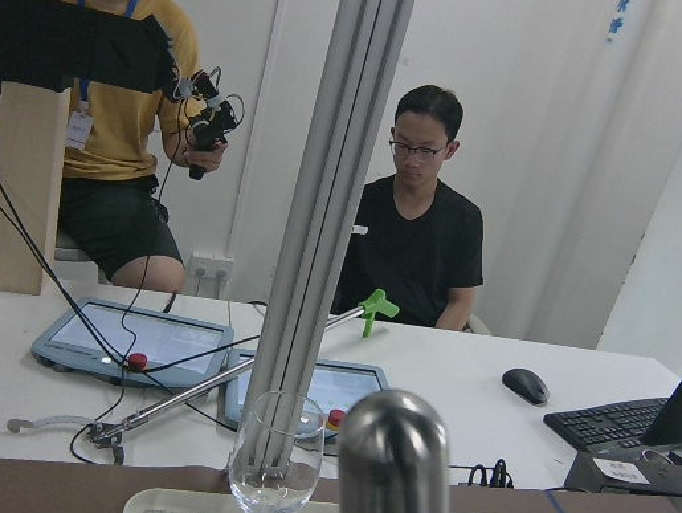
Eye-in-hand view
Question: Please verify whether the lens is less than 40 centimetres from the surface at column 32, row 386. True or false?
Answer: False.

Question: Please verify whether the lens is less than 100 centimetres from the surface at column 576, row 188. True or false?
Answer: False.

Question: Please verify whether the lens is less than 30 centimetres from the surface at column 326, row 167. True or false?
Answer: False.

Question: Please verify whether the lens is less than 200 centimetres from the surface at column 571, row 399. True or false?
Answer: True.

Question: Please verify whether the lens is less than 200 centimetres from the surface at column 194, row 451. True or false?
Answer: True.

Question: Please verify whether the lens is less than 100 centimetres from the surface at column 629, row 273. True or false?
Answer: False.

